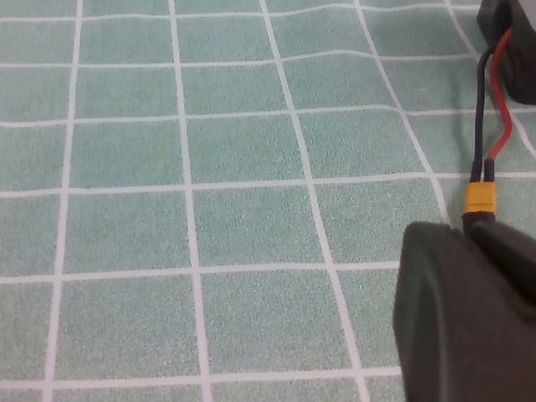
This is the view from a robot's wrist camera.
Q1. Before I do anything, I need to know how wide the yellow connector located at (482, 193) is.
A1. 0.011 metres

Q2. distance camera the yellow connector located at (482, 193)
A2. 0.282 metres

